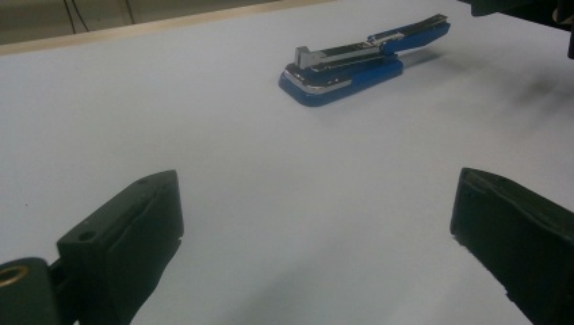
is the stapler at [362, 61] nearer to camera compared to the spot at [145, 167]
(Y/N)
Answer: N.
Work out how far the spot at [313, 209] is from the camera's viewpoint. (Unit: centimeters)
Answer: The spot at [313, 209] sits about 18.4 cm away.
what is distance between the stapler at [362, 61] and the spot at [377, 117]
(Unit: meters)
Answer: My estimate is 0.066 m.
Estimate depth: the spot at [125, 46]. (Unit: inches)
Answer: I'd say 13.0 in.
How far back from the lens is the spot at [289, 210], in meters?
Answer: I'd estimate 0.182 m.
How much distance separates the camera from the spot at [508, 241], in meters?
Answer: I'd say 0.071 m.
